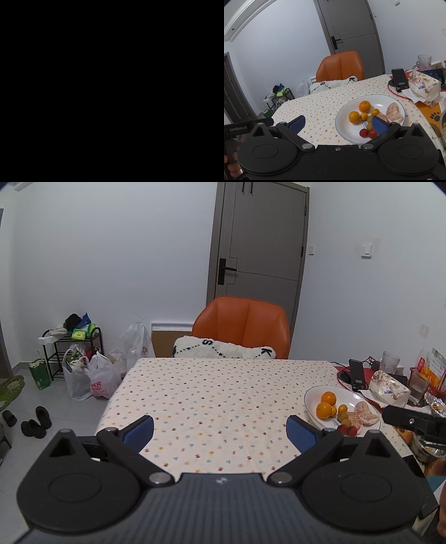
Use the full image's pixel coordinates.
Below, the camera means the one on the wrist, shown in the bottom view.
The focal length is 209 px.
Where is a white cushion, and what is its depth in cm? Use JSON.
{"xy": [223, 349], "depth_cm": 92.7}
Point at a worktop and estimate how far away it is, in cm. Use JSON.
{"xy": [217, 394], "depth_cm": 50.0}
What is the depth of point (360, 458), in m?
0.060
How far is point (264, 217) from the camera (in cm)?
144.4
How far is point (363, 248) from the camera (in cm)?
90.4
